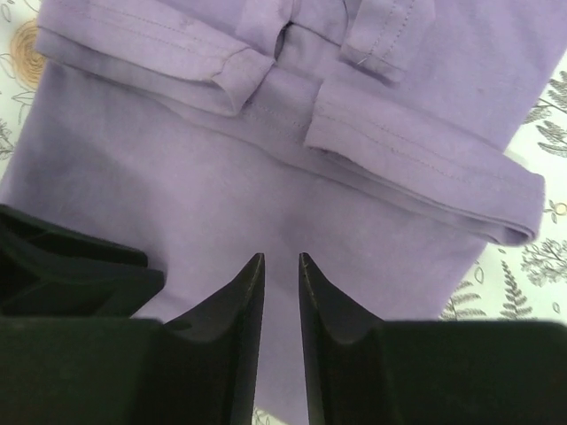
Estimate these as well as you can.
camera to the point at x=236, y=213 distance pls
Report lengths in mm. Around 185 millimeters.
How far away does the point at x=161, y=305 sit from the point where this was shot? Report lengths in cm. The point at x=161, y=305 sits about 20.3 centimeters away.
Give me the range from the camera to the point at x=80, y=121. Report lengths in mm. The camera is 192 millimeters from the point at x=80, y=121.
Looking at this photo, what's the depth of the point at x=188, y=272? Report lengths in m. The point at x=188, y=272 sits about 0.195 meters away.
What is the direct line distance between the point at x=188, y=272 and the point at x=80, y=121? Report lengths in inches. 4.1 inches or so.
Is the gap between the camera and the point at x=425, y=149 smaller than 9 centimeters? nope
